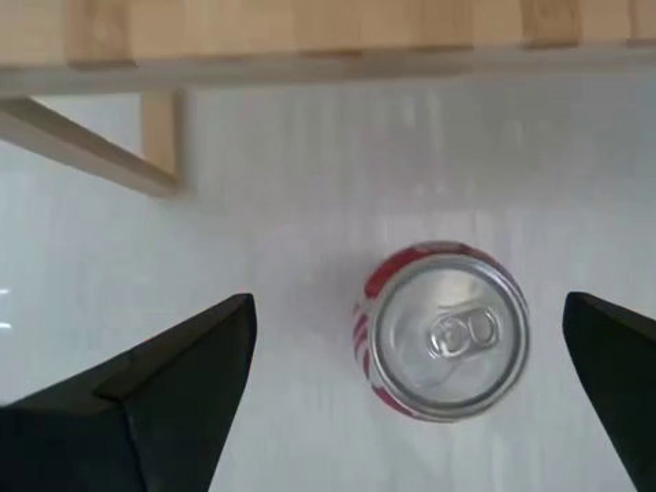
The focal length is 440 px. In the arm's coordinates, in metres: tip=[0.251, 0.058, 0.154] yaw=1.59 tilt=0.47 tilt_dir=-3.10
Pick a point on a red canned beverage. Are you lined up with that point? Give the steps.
Red canned beverage: at (442, 309)
Spot straight below the gripper: (405, 313)
Error right in the picture ≈ 0.013 m
Error up in the picture ≈ 0.002 m
Picture right, in the arm's axes = (cos(yaw), sin(yaw)) = (cos(1.59), sin(1.59)) = (-0.019, 1.000)
Picture up, in the arm's axes = (-sin(yaw), cos(yaw)) = (-1.000, -0.019)
Move = error right × picture right + error up × picture up = 0.013 × (-0.019, 1.000) + 0.002 × (-1.000, -0.019) = (-0.002, 0.013) m
Goal = tip + move = (0.251, 0.058) + (-0.002, 0.013) = (0.249, 0.071) m
Length of the move = √((-0.002)² + 0.013²) = 0.013 m
Lined up (within 0.02 m)? 0.013 < 0.02, so yes
